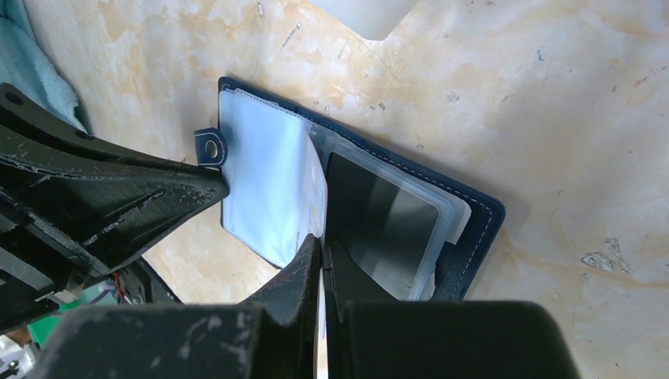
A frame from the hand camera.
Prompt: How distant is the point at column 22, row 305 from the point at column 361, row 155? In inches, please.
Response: about 7.6 inches

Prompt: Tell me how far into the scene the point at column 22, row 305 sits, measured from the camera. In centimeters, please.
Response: about 17.7 centimeters

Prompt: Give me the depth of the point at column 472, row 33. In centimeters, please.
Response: about 10.8 centimeters

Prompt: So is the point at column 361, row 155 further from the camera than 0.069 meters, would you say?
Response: yes

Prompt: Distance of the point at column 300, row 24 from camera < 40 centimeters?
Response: yes

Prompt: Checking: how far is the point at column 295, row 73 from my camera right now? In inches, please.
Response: about 6.2 inches

